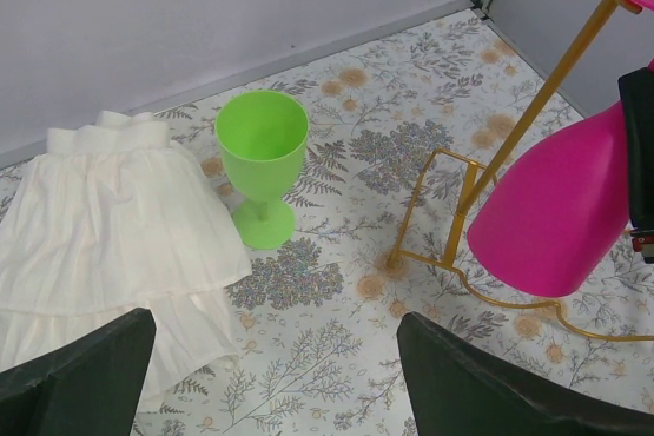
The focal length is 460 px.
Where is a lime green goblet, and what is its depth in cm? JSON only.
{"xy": [262, 125], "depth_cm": 44.6}
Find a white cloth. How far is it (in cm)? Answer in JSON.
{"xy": [116, 228], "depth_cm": 47.4}
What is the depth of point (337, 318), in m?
0.500
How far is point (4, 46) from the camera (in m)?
0.489
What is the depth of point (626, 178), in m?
0.247
